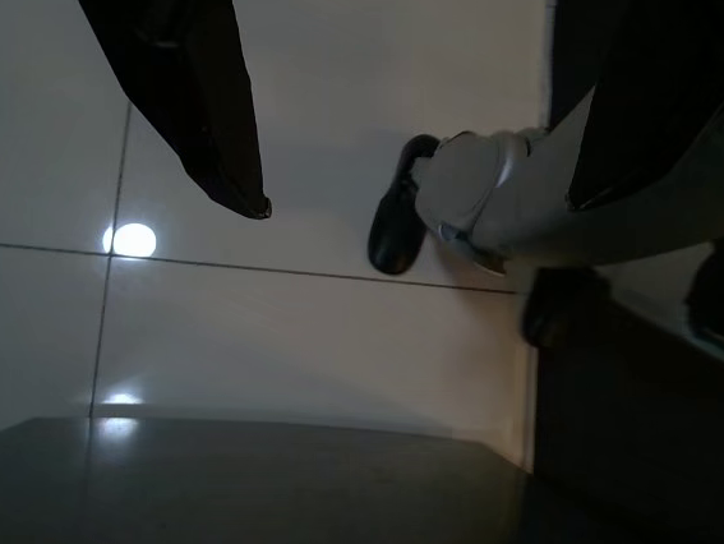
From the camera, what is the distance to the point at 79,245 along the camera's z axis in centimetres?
59.3

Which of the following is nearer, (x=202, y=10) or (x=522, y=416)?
(x=202, y=10)

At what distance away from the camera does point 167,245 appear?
613mm

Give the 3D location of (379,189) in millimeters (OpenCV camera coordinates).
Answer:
(24, -107, 662)

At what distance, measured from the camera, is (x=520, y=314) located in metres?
0.68

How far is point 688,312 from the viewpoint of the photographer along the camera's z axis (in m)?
0.33

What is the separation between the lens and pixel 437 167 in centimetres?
45.4

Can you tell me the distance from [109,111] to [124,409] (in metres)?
0.35

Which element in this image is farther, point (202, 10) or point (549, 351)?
point (549, 351)

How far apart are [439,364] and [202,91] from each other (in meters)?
0.62

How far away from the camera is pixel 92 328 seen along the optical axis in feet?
1.95

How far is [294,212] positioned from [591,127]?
56.0cm

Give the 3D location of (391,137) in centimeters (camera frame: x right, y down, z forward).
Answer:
(3.9, -17.7, 66.7)

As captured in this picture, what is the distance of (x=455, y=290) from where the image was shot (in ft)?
2.20

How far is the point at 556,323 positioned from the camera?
66.4cm

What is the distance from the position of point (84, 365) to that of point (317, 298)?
0.28 metres

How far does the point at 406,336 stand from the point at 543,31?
47.1 centimetres

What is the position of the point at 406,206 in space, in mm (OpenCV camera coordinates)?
(55, -81, 625)

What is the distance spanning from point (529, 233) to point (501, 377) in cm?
44.1

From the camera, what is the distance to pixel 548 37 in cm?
71.2

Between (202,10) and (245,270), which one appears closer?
(202,10)
